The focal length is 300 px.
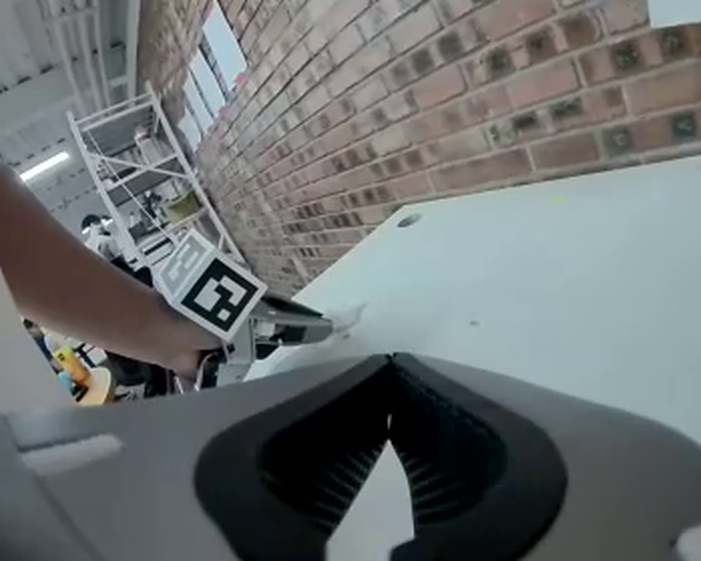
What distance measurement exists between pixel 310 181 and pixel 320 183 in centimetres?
5.4

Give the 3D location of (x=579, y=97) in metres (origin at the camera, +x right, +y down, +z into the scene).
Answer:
(0.343, -0.259, 0.318)

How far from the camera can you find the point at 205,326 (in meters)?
0.27

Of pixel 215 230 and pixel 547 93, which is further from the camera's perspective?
pixel 215 230

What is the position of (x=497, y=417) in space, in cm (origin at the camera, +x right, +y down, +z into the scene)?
(3.5, 3.5, 6.9)

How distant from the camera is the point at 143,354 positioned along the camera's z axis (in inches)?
10.23

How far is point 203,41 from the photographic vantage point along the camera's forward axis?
36.88 inches

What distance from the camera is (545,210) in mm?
380

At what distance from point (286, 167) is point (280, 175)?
0.08m

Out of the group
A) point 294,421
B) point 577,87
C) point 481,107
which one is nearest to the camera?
point 294,421

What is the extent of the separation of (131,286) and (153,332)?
0.04 m

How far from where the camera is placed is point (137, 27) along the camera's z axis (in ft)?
4.74

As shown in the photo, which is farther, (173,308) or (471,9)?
(471,9)

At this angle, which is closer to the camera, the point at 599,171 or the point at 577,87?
the point at 577,87

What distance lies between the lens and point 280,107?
848mm

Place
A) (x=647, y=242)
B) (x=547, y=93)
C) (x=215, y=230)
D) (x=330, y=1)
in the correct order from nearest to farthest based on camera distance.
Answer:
(x=647, y=242) < (x=547, y=93) < (x=330, y=1) < (x=215, y=230)

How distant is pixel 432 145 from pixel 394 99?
0.13 metres

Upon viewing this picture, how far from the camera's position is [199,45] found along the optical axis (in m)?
0.97

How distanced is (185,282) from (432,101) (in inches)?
20.39

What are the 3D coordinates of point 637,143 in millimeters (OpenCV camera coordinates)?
(425, -180, 298)

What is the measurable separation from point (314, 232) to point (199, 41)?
95.2cm

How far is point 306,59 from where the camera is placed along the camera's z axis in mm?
645

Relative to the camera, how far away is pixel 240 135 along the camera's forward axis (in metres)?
1.17
